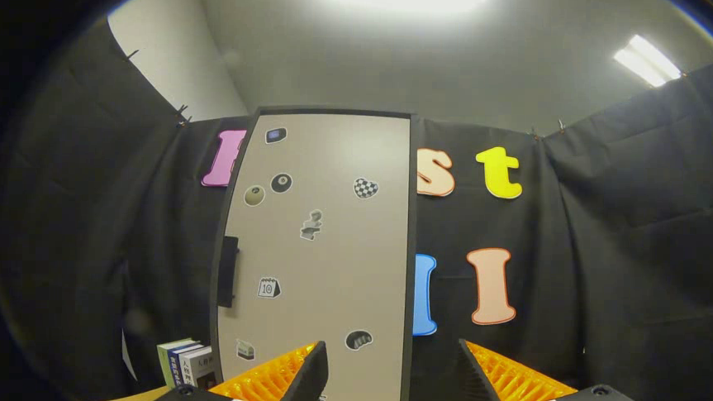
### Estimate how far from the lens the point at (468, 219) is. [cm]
95.9 centimeters from the camera.

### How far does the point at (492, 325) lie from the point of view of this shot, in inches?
Roughly 30.7 inches.

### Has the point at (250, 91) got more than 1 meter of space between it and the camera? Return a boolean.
True

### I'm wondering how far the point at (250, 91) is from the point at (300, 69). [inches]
It comes to 22.8 inches.

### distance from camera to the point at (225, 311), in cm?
About 43.1 centimeters from the camera.

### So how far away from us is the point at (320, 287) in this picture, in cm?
Depth: 44.6 centimeters.

